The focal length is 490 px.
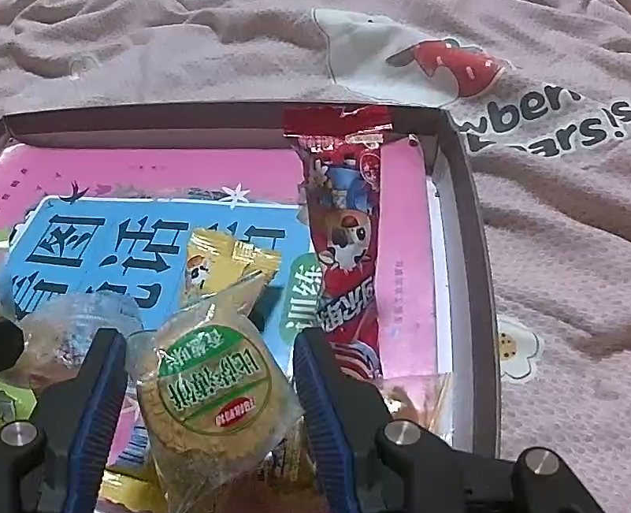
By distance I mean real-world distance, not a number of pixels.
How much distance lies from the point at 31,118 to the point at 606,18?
51.4 centimetres

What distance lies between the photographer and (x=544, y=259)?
0.712 feet

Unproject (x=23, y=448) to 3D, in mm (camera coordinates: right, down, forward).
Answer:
(-47, 34, 66)

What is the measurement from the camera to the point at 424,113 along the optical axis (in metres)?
0.260

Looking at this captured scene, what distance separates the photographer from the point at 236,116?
10.92 inches

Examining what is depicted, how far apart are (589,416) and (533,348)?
1.57 inches

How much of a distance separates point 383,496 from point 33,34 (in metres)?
0.490

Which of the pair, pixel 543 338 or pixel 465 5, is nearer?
pixel 543 338

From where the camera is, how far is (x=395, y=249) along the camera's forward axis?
0.224 meters

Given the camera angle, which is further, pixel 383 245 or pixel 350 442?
pixel 383 245

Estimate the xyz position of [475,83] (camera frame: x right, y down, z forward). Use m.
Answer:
(0.107, -0.107, 0.287)

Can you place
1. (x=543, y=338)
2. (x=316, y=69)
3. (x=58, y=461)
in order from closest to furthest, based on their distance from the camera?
(x=58, y=461)
(x=543, y=338)
(x=316, y=69)

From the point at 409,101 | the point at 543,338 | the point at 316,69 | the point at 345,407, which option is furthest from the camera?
the point at 316,69

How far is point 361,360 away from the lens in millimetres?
162

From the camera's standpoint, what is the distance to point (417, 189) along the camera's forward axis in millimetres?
246

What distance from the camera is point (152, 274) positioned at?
8.62 inches

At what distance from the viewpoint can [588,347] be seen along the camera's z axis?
0.187 m

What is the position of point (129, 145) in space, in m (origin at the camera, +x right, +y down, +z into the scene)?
(-0.119, -0.072, 0.291)

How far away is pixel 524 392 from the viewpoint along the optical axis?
17.7cm

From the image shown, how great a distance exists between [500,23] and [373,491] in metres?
0.396

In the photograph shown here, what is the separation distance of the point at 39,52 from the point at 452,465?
469 mm

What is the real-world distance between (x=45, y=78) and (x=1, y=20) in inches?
8.90

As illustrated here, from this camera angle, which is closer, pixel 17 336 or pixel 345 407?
pixel 345 407
